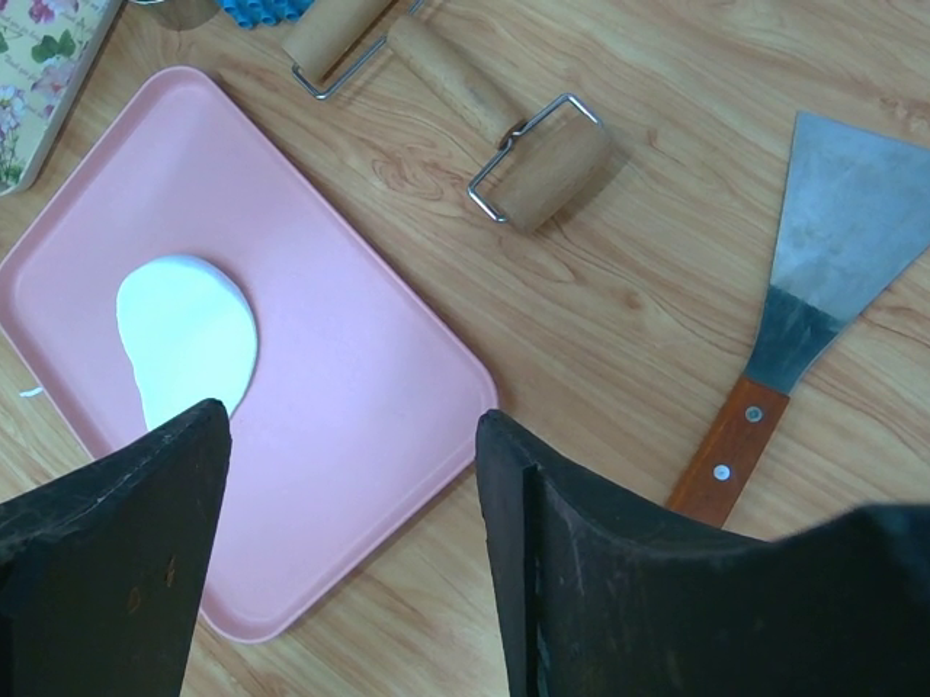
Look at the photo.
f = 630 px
The camera is separated from the dough at (186, 320) by 37.8 cm.
Straight-line range from the fingertips to the pink tray at (369, 395): 20.3 cm.
Horizontally, the dough at (186, 320) is offset from the gripper to the left.
The separation between the fingertips and the wooden roller at (323, 35) measures 27.0 cm.
